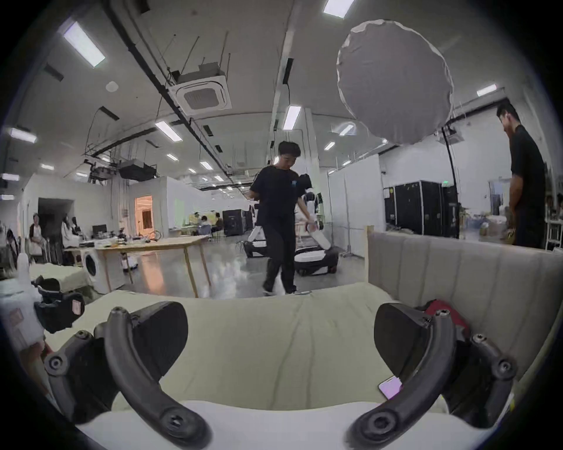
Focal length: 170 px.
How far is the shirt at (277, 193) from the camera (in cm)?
171.6
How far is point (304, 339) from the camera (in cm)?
54.1
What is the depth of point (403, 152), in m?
5.486
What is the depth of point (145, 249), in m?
1.539
